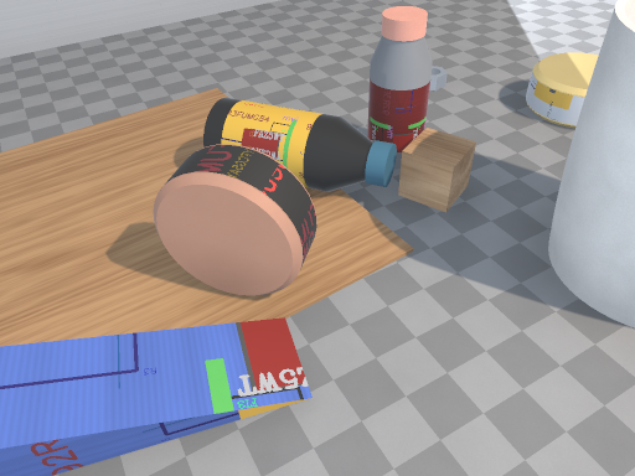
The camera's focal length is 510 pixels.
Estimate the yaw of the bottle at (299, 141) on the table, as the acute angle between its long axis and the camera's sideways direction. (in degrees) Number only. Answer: 23
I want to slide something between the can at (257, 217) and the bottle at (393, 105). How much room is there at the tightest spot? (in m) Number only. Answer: 0.12
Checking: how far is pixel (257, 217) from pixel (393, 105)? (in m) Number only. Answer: 0.16
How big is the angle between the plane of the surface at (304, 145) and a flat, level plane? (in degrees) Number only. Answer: 51
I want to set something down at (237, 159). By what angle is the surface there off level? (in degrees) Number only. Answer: 9
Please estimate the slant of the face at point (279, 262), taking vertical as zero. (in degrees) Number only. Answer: 0
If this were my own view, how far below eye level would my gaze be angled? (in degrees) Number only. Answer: 42
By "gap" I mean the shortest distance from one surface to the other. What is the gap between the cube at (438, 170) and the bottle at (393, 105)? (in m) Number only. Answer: 0.01
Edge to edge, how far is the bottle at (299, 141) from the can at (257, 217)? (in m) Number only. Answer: 0.06
